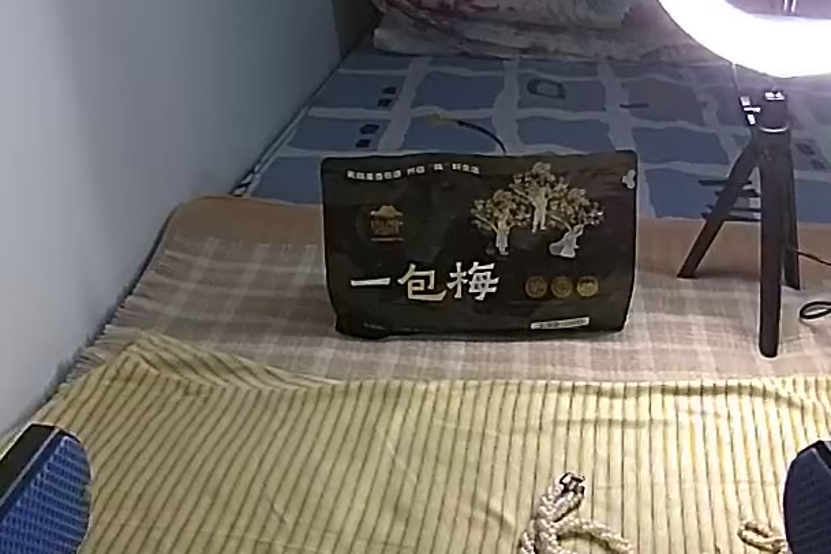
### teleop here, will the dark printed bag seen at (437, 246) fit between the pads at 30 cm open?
Yes

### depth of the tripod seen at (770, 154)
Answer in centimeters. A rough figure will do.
Depth: 62 cm.

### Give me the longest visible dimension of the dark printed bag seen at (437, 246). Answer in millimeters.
It's about 235 mm long.

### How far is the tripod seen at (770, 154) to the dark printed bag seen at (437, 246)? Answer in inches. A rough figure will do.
11 in

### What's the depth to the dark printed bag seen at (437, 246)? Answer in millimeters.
About 633 mm.

